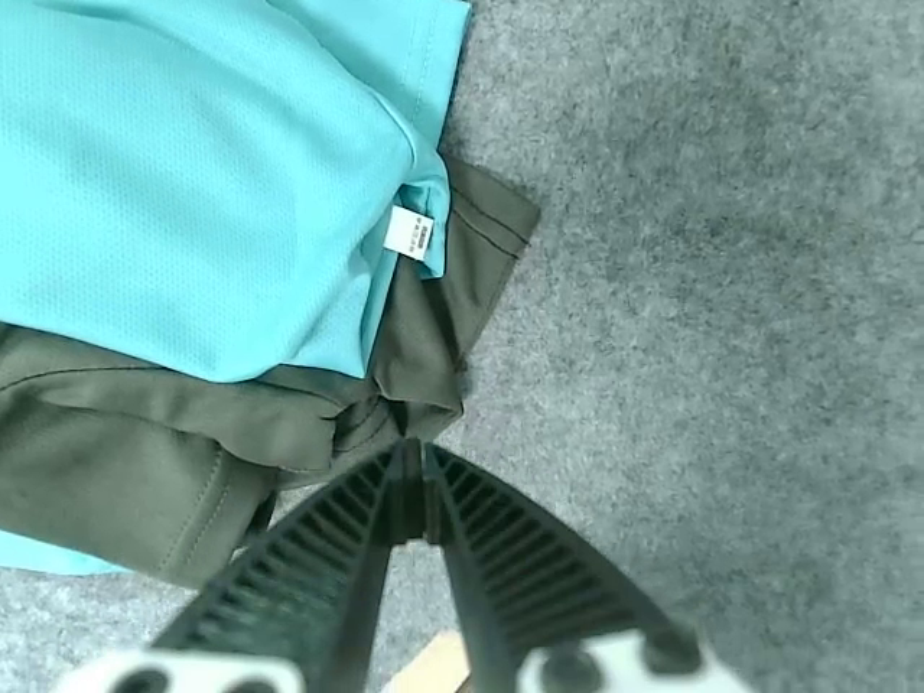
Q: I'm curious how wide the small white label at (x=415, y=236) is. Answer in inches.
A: approximately 0.5 inches
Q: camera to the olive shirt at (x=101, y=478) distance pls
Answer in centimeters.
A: approximately 18.5 centimeters
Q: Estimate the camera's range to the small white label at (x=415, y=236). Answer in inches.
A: approximately 7.6 inches
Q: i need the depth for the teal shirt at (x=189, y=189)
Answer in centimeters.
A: approximately 16.9 centimeters
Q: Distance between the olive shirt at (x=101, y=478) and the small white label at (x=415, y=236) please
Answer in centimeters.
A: approximately 11.2 centimeters
